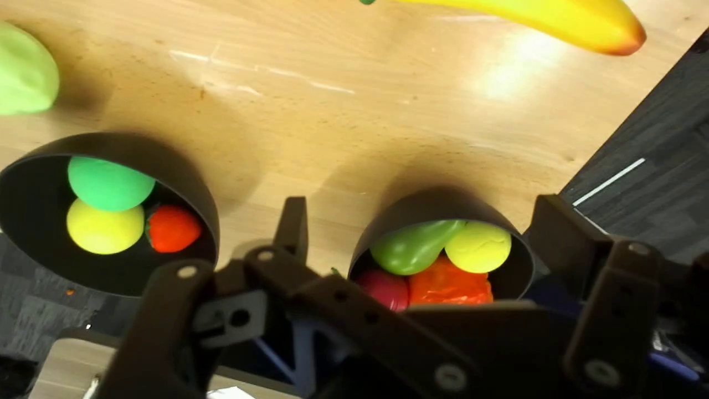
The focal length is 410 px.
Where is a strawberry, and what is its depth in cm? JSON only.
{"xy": [172, 228], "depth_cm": 35.9}
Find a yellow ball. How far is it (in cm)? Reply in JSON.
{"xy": [105, 228], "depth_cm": 33.2}
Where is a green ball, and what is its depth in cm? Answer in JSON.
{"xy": [111, 182], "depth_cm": 30.3}
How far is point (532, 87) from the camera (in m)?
0.30
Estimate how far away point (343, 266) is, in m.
0.44
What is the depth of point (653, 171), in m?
1.34
